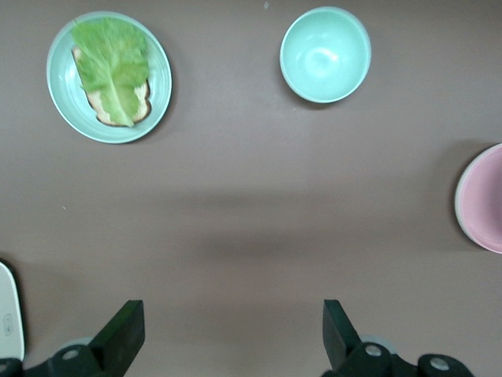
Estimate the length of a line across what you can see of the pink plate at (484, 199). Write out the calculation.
True span ≈ 15.7 cm
Edges: (478, 155), (478, 244)
Apparent span = 244 - 155 = 89 px
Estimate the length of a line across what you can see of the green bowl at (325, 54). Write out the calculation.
True span ≈ 13.8 cm
Edges: (279, 54), (371, 54)
Apparent span = 371 - 279 = 92 px
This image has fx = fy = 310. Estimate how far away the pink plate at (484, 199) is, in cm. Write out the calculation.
Depth = focal length * true span / apparent span = 310 * 15.7 / 89 = 54.7 cm
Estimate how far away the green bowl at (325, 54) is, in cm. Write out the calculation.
Depth = focal length * true span / apparent span = 310 * 13.8 / 92 = 46.5 cm
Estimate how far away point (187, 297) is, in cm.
57.5
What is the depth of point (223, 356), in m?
0.597
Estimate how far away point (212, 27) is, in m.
0.496
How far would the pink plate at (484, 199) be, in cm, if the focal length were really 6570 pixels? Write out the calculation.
Depth = focal length * true span / apparent span = 6570 * 15.7 / 89 = 1159.0 cm
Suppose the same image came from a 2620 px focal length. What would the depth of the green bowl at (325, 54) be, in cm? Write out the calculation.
Depth = focal length * true span / apparent span = 2620 * 13.8 / 92 = 393.0 cm
